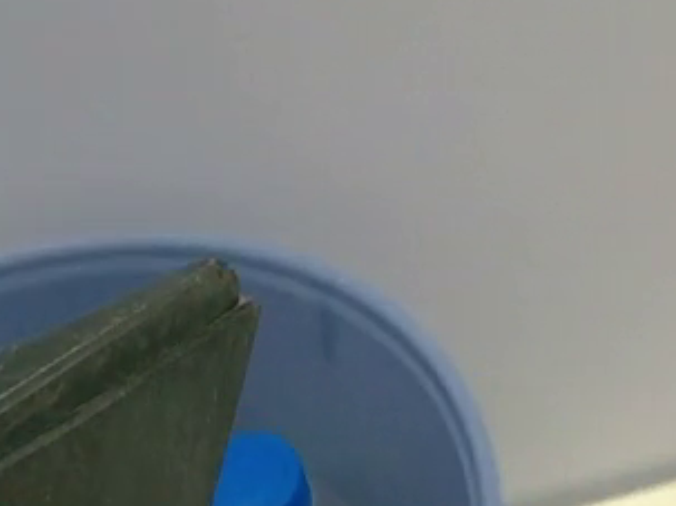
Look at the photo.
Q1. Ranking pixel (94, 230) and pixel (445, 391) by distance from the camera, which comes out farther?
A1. pixel (94, 230)

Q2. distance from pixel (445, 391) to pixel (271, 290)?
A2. 0.08 meters

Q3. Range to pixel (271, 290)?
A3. 0.36 meters

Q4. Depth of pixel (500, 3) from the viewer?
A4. 0.36 meters

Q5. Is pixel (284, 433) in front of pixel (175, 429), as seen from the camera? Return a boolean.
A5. false

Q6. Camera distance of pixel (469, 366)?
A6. 0.49 meters

